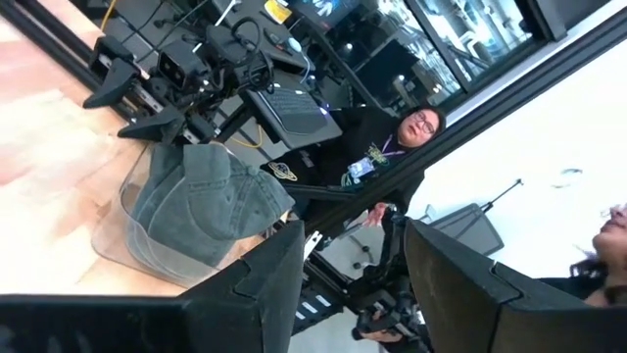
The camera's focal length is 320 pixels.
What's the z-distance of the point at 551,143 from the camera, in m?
2.68 m.
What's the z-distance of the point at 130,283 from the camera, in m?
0.44 m.
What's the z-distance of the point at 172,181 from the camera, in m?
0.45 m.
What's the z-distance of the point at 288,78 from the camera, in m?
1.29 m.
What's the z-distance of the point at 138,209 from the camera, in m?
0.43 m.
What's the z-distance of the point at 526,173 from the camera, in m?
2.77 m.
